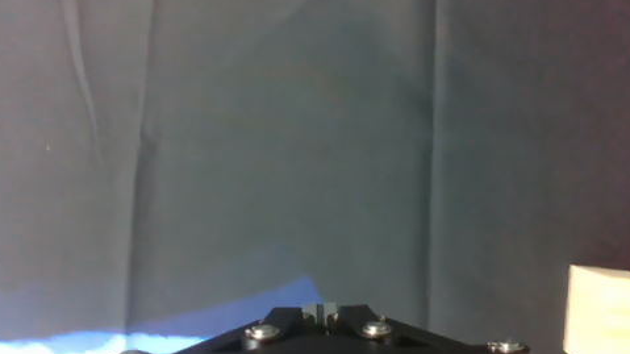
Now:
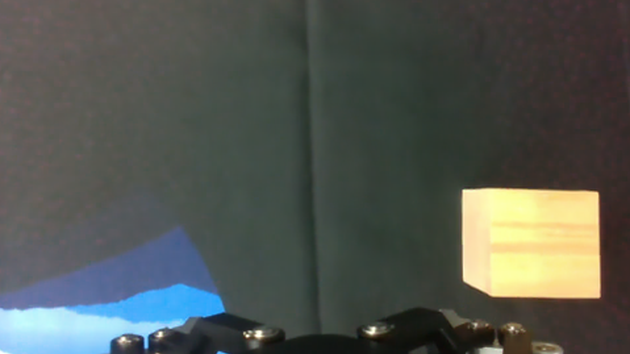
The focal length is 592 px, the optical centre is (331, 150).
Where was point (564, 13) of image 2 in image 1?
out of view
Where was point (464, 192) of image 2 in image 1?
[574, 269]
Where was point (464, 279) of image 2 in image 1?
[568, 351]
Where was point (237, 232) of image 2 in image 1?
[357, 285]
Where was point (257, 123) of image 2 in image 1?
[381, 187]
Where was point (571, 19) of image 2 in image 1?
out of view
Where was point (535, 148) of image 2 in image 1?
out of view
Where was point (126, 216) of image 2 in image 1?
[260, 262]
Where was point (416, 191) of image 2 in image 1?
[526, 263]
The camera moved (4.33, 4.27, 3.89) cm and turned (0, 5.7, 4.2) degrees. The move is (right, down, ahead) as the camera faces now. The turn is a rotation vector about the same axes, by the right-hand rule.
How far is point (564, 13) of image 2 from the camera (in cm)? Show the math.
Match in image 1: out of view, so can't triangulate
Estimated depth ≈ 40.1 cm
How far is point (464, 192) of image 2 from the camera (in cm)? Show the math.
Match in image 1: (574, 269)
Lens distortion: small
Corrected for the turn = (574, 269) rotated by (0, -5.7, -4.2) degrees = (515, 249)
Parallax in y = 249 − 192 = 57 px
Pixels from centre = 249 − 150 = 99 px
Depth = (focal length × move down − pixels from centre × move ahead) ÷ parallax = (592 × 4.27 − 99 × 3.89) ÷ 57 = (2527.84 − 385.11) ÷ 57 = 2142.73 ÷ 57 = 37.6 cm
